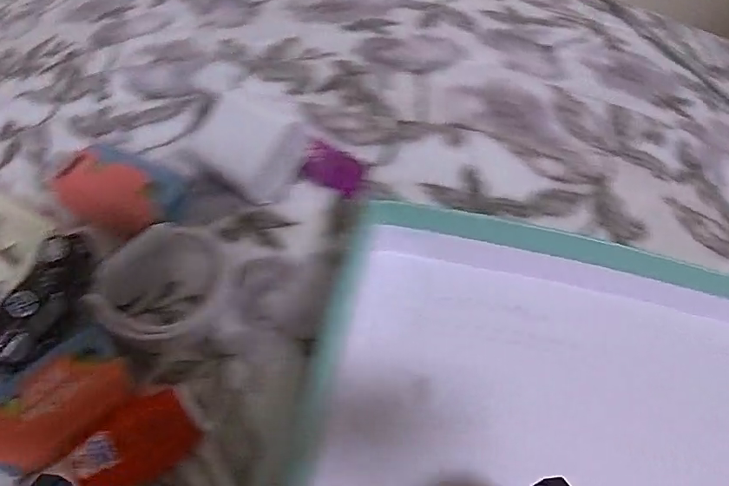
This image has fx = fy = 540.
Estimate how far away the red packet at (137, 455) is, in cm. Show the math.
Physical size ≈ 2.9 cm
Endpoints: (110, 416), (155, 481)
Size in pixels = √((155 - 110)² + (481 - 416)²) = 79 px
Distance from the camera = focal length · physical size / size in pixels = 540 · 2.9 / 79 = 19.8 cm
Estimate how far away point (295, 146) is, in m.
0.240
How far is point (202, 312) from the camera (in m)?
0.205
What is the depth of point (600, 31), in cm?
31.0
